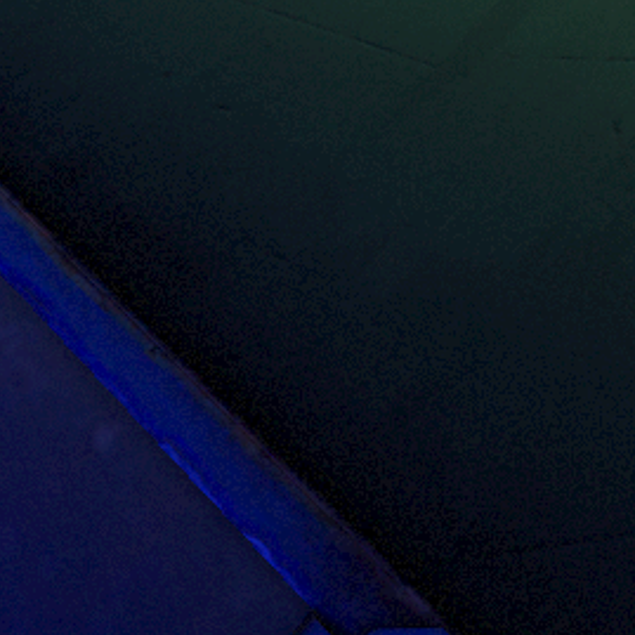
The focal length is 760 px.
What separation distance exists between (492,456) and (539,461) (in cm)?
9

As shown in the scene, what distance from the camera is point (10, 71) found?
6.72ft

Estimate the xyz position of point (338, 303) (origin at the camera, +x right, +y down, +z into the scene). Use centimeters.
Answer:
(4, -5, 174)

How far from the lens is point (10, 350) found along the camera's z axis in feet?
8.13

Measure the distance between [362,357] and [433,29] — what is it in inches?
36.8

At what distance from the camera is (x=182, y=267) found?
5.90ft

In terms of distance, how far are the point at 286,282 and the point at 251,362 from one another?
201 mm

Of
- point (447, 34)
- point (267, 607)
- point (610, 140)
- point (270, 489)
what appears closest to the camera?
point (270, 489)

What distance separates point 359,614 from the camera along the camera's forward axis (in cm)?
140

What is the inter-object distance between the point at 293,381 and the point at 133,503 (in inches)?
34.1

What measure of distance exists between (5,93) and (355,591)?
5.14 ft

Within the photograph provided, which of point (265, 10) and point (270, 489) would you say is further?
point (265, 10)

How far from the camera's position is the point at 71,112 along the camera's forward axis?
1981mm

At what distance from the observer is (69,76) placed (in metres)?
2.02

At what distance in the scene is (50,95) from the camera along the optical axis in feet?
6.59

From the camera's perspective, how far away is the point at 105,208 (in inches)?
73.7

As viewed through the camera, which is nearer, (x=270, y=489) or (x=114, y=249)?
(x=270, y=489)

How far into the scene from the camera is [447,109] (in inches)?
74.2

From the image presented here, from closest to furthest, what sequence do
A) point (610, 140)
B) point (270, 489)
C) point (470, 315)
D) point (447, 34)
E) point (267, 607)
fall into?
1. point (270, 489)
2. point (470, 315)
3. point (610, 140)
4. point (447, 34)
5. point (267, 607)

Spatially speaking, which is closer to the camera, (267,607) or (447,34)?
(447,34)

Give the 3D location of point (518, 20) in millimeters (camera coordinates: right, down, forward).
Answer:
(544, -812, 1959)

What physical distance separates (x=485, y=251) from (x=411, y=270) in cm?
17

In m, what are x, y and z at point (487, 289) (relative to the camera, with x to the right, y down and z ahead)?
(0.37, -0.08, 1.72)
